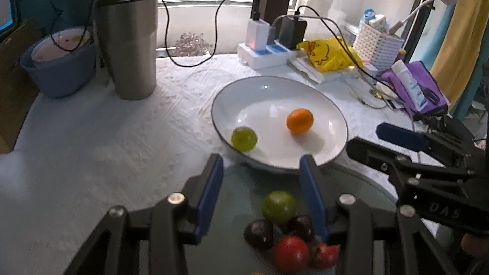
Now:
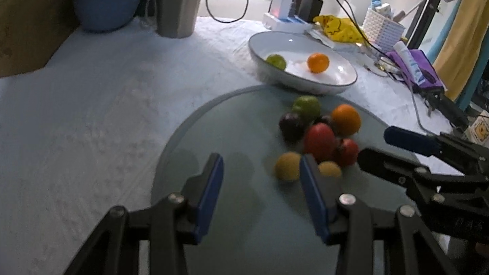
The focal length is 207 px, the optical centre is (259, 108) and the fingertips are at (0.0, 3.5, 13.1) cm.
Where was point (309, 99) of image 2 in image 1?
[280, 200]
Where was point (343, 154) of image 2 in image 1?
[319, 264]
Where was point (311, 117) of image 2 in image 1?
[284, 221]
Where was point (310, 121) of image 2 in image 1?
[282, 227]
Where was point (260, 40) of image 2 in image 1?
[229, 96]
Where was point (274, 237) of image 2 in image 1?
out of view
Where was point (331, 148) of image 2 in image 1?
[303, 264]
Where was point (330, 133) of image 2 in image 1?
[303, 246]
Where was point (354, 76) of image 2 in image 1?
[345, 132]
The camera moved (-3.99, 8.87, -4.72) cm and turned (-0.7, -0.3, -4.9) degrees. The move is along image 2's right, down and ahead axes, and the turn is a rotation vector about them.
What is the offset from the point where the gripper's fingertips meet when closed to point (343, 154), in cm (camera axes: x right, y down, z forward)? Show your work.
In image 1: (319, 264)
Lens distortion: too large to triangulate
Estimated depth ~ 18.0 cm
Right of the camera ~ 7.9 cm
Down from the camera ~ 4.3 cm
Offset = (right, down, depth) - fingertips = (7.9, 4.3, 18.0) - (0.0, 3.5, 13.1) = (7.9, 0.8, 4.9) cm
Would closing now pinch that exact spot? no
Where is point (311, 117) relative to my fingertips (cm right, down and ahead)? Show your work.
In image 1: (284, 221)
Lens distortion: too large to triangulate
Estimated depth ~ 21.1 cm
Right of the camera = (x - centre x) * depth / focal length = (311 - 259) * 21.1 / 207 = 5.3 cm
Down from the camera = (y - centre y) * depth / focal length = (117 - 108) * 21.1 / 207 = 0.9 cm
Offset = (right, down, depth) - fingertips = (5.3, 0.9, 21.1) - (0.0, 3.5, 13.1) = (5.3, -2.6, 8.0) cm
Would closing now pinch that exact spot? no
